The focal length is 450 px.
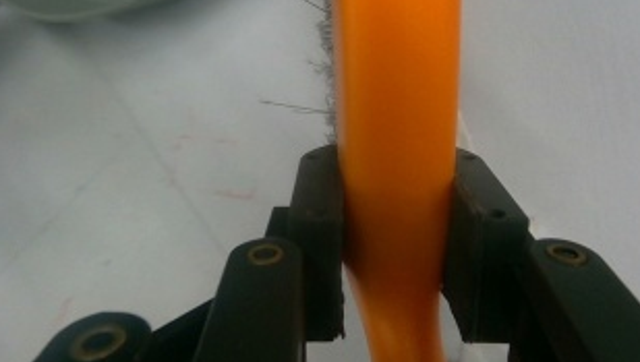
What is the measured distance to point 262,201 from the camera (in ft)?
0.622

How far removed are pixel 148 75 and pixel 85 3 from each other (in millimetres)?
52

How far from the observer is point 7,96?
247 mm

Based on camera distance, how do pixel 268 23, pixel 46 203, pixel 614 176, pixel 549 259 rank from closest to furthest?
pixel 549 259, pixel 614 176, pixel 268 23, pixel 46 203

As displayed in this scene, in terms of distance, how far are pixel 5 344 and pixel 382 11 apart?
0.247 meters

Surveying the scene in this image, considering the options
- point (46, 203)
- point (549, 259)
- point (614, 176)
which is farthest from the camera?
point (46, 203)

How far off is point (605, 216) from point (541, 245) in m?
0.092

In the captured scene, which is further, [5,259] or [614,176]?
[5,259]

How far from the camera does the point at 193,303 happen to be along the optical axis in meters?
0.196

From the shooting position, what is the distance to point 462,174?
0.294 ft

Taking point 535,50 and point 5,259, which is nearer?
point 535,50

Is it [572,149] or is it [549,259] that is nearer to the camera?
[549,259]

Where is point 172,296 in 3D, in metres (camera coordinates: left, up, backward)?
(0.063, -0.050, -0.200)

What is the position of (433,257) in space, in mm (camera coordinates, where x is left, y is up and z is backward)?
(-23, -15, -89)

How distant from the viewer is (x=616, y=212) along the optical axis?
0.467ft

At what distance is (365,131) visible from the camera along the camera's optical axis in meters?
0.083

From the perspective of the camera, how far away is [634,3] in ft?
0.482

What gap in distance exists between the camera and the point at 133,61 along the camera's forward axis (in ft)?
0.723

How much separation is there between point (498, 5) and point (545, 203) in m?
0.076

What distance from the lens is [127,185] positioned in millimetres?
214

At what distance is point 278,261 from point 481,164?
0.050m

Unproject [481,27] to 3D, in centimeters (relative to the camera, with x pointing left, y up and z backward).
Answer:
(-6.1, 5.8, -16.4)

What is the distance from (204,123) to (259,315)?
0.156m
